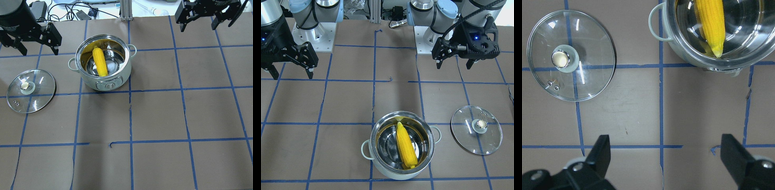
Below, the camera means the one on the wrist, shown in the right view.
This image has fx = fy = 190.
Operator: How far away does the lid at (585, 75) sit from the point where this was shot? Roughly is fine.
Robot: 50 cm
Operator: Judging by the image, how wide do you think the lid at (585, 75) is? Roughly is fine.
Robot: 24 cm
